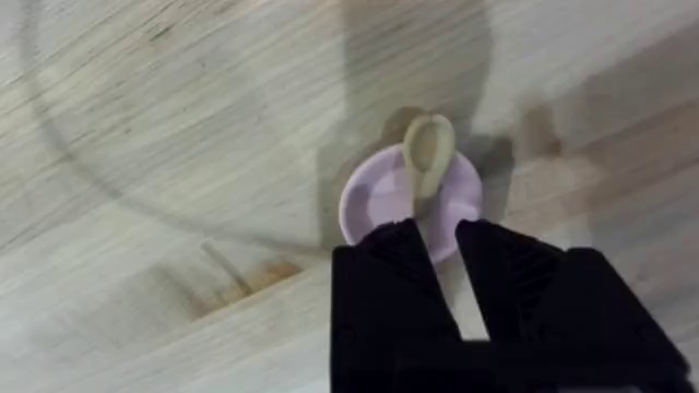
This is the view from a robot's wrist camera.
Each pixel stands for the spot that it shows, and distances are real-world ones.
Distance, the point at column 510, row 49 to the point at column 121, row 55?

around 18.1 centimeters

Work out how far the point at column 253, row 18 is from the point at column 270, row 334.

around 19.2 centimeters

From the camera, how far is the point at column 253, row 18?

around 17.6 centimeters

So how far is the point at column 20, row 47 from the point at column 193, row 231?

around 11.3 centimeters

Which is the far one, the point at column 270, row 334 or the point at column 106, row 201?

the point at column 270, row 334

When you look at this photo, can you tell me which of the two, the point at column 193, row 231 or the point at column 510, row 49, is positioned farther away from the camera that took it?

the point at column 193, row 231

